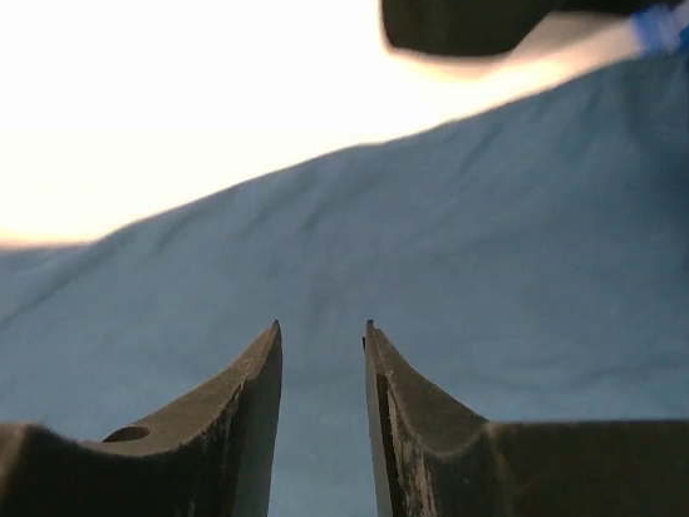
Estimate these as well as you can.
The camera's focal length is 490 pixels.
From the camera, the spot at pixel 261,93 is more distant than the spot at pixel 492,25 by 4.0 cm.
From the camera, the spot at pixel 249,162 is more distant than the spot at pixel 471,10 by 4.6 cm.
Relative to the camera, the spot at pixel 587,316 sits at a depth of 21.7 cm.
